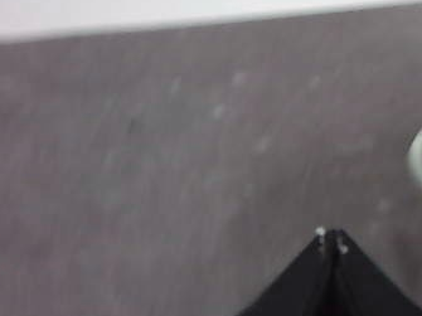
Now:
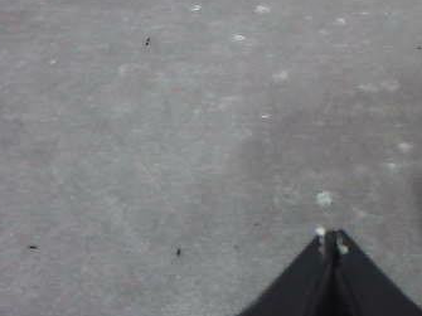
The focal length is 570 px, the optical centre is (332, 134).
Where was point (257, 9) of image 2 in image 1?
[234, 79]
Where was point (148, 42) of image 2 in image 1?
[132, 125]
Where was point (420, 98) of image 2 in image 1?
[394, 155]
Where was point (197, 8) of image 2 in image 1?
[176, 85]
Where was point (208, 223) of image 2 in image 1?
[202, 306]
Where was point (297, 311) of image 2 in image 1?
on the gripper
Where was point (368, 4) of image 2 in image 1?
[339, 62]
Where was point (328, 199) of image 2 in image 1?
hidden
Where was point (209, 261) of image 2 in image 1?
out of view
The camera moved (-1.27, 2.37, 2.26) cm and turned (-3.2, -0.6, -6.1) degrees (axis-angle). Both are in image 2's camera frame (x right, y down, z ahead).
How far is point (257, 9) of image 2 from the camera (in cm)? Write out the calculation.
Match in image 1: (234, 79)
Lens distortion: small
Corrected for the turn = (234, 79) rotated by (3.2, 0.6, 6.1) degrees = (248, 37)
Parallax in y = 37 − 9 = 28 px
Pixels from centre = 37 − 134 = -97 px
Depth = (focal length × move down − pixels from centre × move ahead) / parallax = (570 × 2.37 − (-97) × 2.26) / 28 = (1350.9 − (-219.22)) / 28 = 1570.12 / 28 = 56.1 cm
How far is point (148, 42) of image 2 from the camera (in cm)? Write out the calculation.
Match in image 1: (132, 125)
Lens distortion: small
Corrected for the turn = (132, 125) rotated by (3.2, 0.6, 6.1) degrees = (142, 72)
Parallax in y = 72 − 42 = 30 px
Pixels from centre = 72 − 134 = -62 px
Depth = (focal length × move down − pixels from centre × move ahead) / parallax = (570 × 2.37 − (-62) × 2.26) / 30 = (1350.9 − (-140.12)) / 30 = 1491.02 / 30 = 49.7 cm
